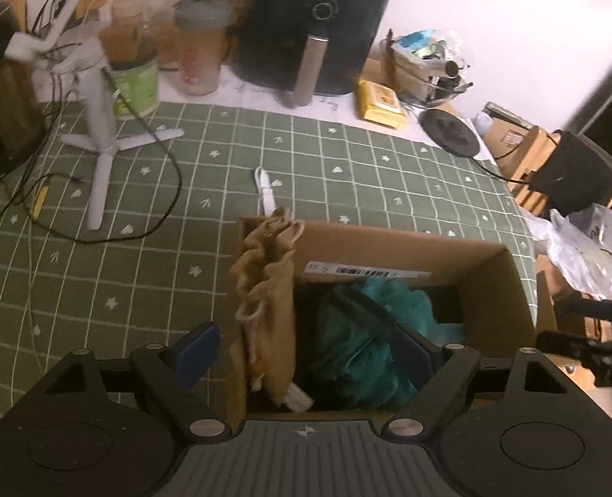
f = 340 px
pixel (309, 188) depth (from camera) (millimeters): 488
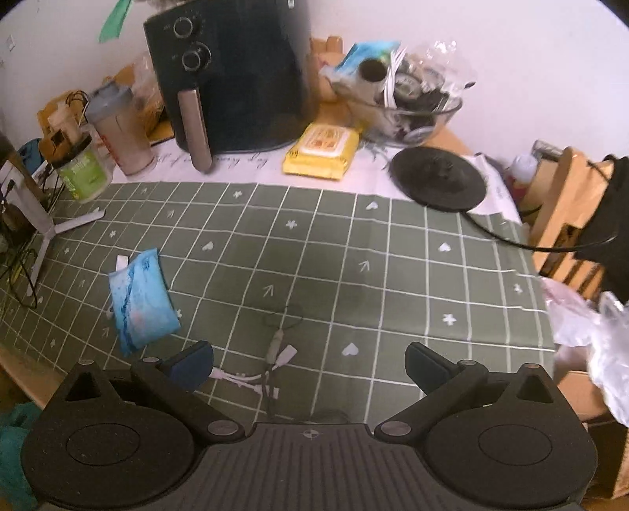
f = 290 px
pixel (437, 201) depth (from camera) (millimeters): 359
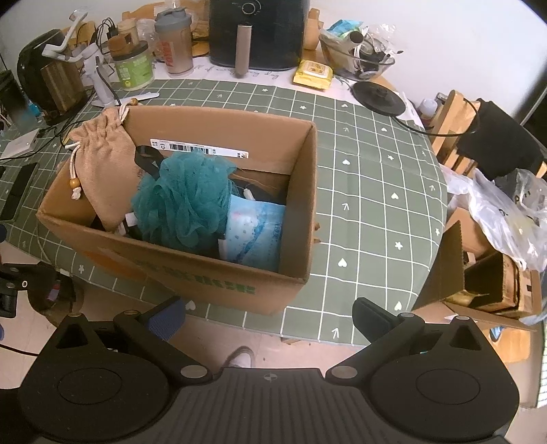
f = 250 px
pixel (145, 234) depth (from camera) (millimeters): 242
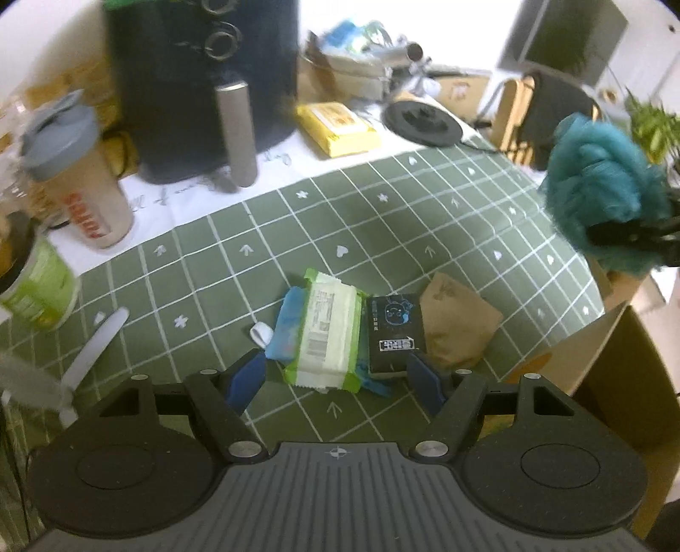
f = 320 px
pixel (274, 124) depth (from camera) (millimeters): 392
